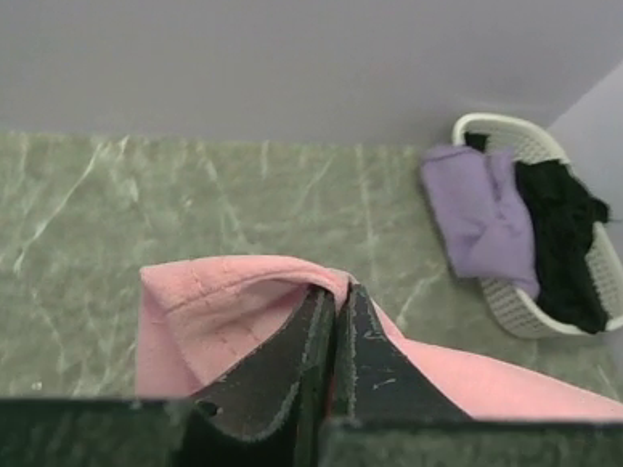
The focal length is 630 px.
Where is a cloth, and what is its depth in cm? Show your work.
Pixel: (482, 215)
Opposite edges: (442, 234), (525, 210)
Size in the image = √((525 - 442)² + (234 - 210)²) = 86 px
Real size ≈ 11.6 cm
Distance from the camera = focal length × real size / size in the image = 630 × 11.6 / 86 = 85.0 cm
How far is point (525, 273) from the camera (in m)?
0.80
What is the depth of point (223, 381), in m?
0.09
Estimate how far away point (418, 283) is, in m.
0.83
